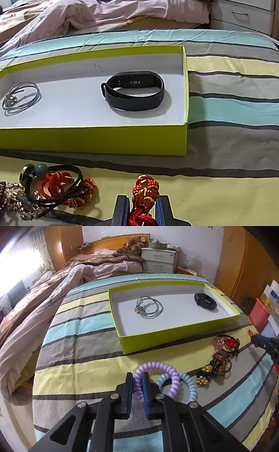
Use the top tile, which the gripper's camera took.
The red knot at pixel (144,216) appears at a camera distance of 10.1 cm.
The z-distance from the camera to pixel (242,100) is 22.8 cm.
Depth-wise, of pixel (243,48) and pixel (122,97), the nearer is pixel (122,97).
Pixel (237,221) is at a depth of 12.9 cm.
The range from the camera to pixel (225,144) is 18.2 cm.
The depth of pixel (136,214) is 10.5 cm.
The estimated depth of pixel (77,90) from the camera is 27.7 cm.
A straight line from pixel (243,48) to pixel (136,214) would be 31.9 cm long.
